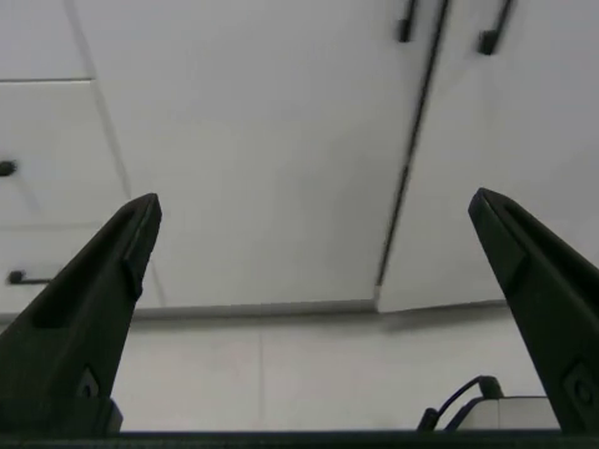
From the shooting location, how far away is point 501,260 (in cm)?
11.3

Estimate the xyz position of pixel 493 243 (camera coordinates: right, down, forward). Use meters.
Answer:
(0.056, 0.006, 0.118)

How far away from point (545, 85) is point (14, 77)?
63.4cm

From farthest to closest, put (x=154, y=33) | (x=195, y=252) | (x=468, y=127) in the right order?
(x=195, y=252), (x=468, y=127), (x=154, y=33)

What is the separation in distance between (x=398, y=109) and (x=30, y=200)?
1.714 feet

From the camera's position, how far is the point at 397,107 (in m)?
0.530

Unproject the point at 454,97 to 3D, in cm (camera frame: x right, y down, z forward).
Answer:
(19.2, -15.6, 50.9)

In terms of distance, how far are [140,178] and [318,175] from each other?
0.247 m

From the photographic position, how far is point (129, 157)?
0.534m

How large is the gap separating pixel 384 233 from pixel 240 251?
0.237 meters

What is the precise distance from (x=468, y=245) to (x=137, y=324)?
0.646 metres

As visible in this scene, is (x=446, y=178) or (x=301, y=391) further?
(x=301, y=391)

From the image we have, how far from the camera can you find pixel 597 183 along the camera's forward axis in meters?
0.626

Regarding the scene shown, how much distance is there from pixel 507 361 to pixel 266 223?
552mm

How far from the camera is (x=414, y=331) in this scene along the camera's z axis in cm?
83.3

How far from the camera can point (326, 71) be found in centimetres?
48.9

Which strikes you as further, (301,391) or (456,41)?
(301,391)

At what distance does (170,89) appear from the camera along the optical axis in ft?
1.583

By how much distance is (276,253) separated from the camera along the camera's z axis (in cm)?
67.3

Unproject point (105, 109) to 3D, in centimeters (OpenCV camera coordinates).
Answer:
(-23.4, -13.9, 49.0)

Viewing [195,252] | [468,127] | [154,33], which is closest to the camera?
[154,33]

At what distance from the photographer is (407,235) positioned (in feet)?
2.179
